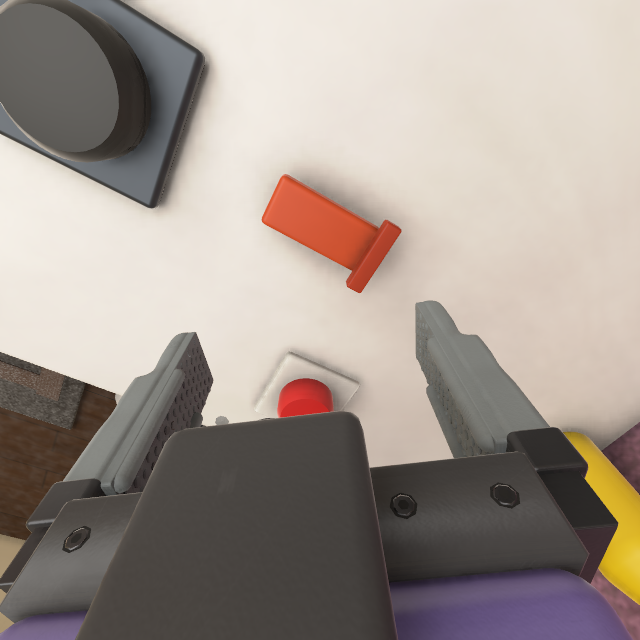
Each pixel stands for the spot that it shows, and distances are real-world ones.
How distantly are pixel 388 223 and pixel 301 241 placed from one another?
0.224 feet

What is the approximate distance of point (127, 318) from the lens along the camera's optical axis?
13.70 inches

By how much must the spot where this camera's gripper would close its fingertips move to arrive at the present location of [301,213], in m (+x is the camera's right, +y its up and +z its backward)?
(-0.009, 0.092, -0.109)

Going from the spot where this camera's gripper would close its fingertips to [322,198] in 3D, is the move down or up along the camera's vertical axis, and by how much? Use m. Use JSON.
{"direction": "up", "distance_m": 0.102}

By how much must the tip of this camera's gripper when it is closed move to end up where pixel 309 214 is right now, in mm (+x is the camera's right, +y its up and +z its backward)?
(-3, 91, -109)

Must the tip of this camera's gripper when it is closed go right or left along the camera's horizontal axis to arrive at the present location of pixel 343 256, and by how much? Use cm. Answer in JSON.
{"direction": "right", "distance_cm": 2.4}

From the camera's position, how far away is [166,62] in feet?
0.783

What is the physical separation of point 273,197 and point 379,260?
9.4cm

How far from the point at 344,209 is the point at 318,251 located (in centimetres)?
3.8

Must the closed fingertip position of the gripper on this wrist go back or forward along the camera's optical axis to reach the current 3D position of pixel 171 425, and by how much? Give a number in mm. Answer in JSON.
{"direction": "back", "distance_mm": 36}

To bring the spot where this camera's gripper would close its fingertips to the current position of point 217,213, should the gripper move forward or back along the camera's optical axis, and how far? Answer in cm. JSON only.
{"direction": "forward", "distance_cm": 14.3}

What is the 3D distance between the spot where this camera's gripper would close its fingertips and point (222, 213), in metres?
0.192

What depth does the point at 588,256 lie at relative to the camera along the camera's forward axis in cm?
32.5

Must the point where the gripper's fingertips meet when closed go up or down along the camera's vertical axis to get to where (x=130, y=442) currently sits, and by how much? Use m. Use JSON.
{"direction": "down", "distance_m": 0.024}

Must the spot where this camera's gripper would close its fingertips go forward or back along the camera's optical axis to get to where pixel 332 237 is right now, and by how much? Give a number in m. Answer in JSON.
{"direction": "forward", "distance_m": 0.118}

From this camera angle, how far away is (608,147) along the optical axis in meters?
0.281

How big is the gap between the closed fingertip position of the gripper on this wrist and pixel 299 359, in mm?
210

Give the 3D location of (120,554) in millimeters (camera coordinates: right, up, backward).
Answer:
(-23, -27, -40)

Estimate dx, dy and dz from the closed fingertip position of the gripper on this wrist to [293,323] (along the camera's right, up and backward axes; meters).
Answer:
(-0.022, 0.007, -0.196)

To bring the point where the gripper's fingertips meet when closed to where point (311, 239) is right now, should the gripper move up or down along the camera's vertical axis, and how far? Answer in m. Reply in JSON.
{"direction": "up", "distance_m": 0.074}
